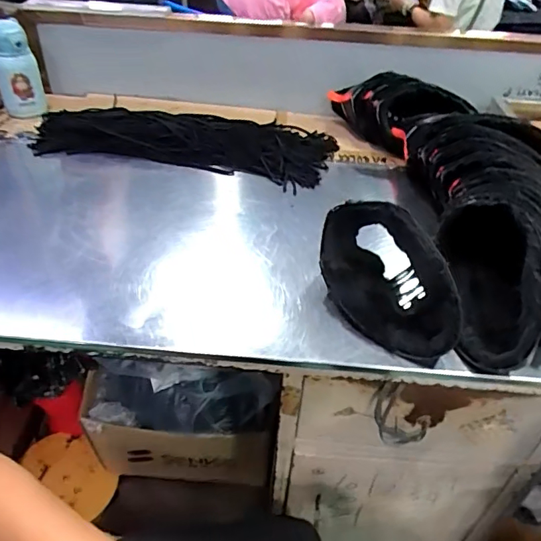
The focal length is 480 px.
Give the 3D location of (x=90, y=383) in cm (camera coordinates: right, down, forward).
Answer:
(-38.3, 24.1, 103.0)

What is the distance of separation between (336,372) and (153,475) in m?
0.726

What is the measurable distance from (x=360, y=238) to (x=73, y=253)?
15.66 inches

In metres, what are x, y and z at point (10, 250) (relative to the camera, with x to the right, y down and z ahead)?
(-0.372, -0.028, 0.693)

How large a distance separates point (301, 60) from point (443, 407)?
76.1cm

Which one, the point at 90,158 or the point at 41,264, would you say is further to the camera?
the point at 90,158

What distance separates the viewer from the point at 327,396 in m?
0.591

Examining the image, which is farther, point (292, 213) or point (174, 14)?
point (174, 14)

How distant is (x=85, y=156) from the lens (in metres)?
0.879

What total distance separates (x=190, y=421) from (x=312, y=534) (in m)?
0.324

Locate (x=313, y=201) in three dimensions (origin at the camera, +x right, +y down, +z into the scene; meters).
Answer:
(0.069, -0.110, 0.772)

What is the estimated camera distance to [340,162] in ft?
2.828

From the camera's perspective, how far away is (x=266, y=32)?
37.28 inches

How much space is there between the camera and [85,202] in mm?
776

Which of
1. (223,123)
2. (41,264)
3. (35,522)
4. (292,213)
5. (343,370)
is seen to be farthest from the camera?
(223,123)

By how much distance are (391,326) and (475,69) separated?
0.667 meters

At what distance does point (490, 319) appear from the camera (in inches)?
22.59

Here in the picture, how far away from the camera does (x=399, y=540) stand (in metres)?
0.807

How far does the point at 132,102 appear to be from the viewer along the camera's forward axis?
1.028 meters

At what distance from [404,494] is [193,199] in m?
0.549

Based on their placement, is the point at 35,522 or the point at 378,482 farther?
the point at 378,482

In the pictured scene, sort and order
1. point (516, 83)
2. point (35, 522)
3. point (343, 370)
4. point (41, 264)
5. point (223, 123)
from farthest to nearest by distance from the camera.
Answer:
point (516, 83)
point (223, 123)
point (41, 264)
point (343, 370)
point (35, 522)

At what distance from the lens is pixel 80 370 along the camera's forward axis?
3.266ft
